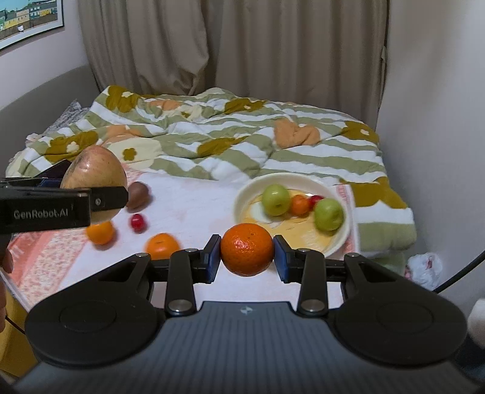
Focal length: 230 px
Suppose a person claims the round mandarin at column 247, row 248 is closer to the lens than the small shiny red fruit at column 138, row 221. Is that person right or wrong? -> right
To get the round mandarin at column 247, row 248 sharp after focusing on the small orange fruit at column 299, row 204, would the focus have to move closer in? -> yes
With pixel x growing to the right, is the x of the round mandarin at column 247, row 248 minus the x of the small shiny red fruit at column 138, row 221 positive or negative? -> positive
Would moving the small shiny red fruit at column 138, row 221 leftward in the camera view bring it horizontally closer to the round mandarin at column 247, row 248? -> no
